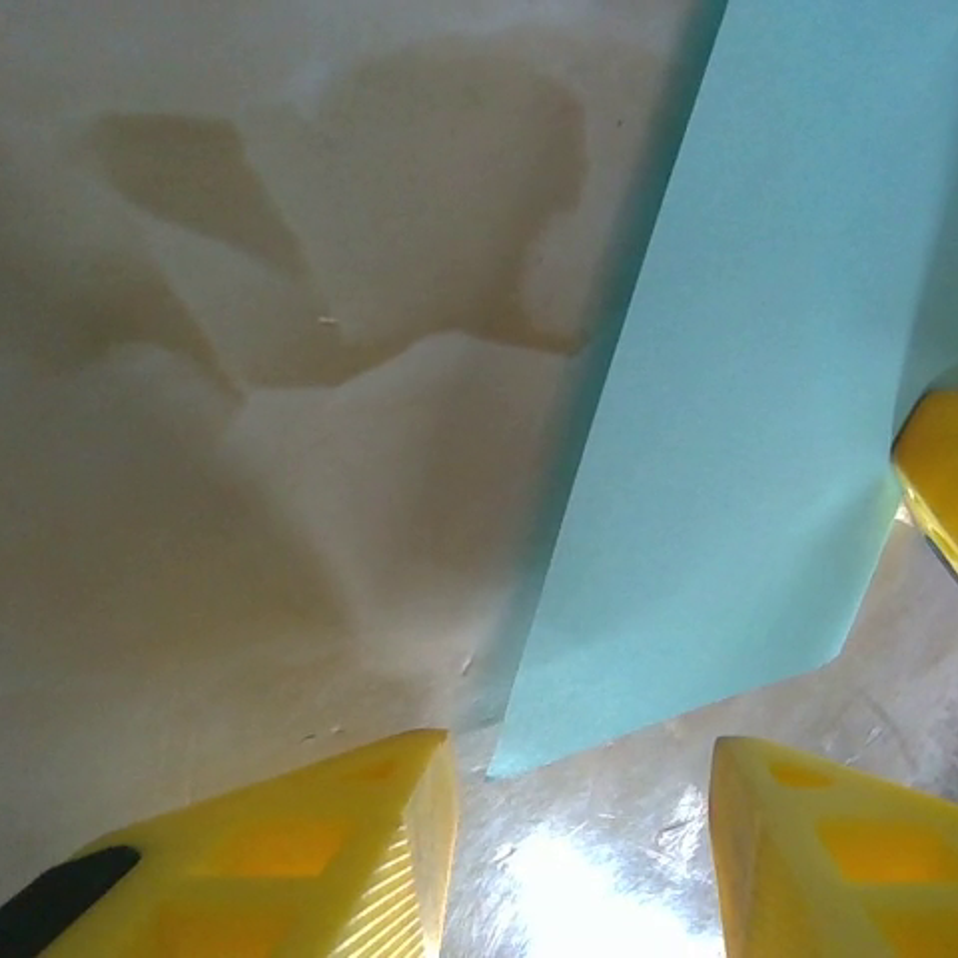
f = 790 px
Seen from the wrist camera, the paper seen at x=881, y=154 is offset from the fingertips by four centimetres to the right.
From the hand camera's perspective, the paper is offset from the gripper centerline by seven centimetres up.
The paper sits ten centimetres from the camera.
